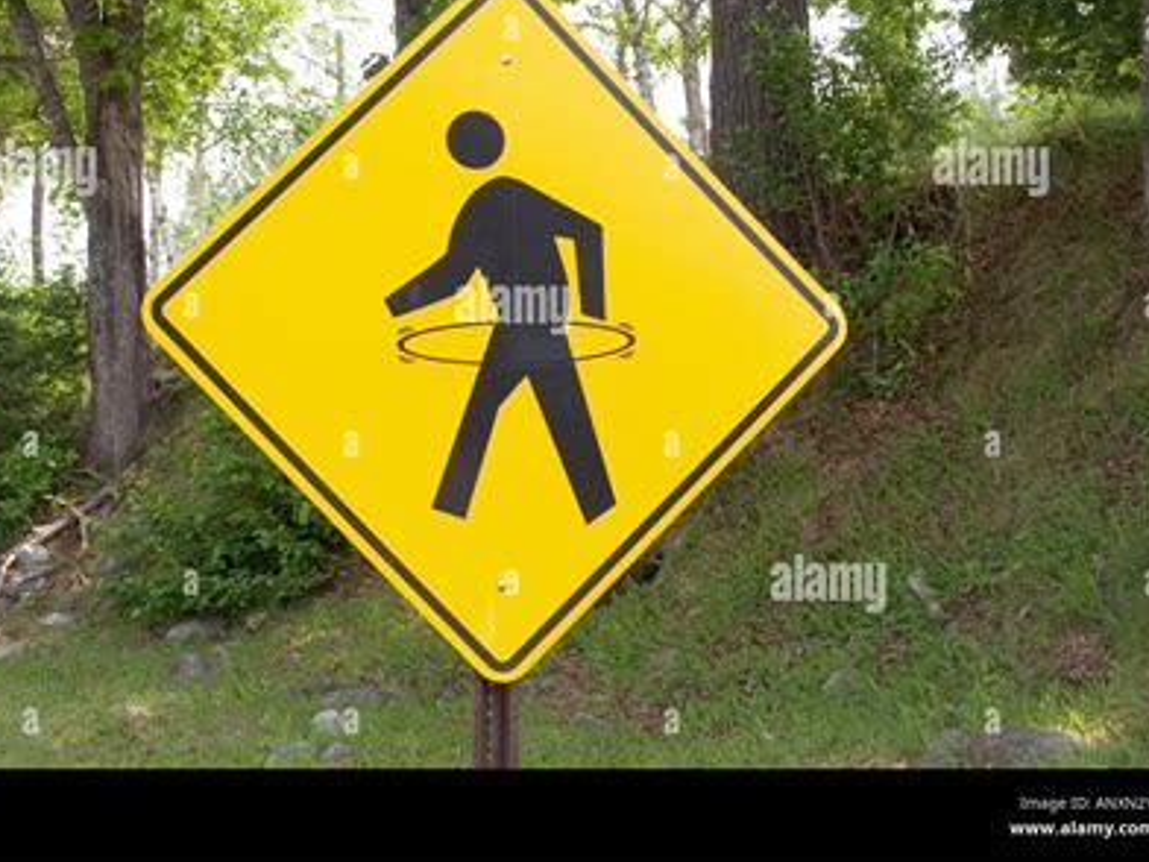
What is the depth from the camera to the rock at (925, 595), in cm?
851.6
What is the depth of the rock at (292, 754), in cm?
840.6
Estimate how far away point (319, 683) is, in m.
10.04
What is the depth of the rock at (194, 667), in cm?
1094.9
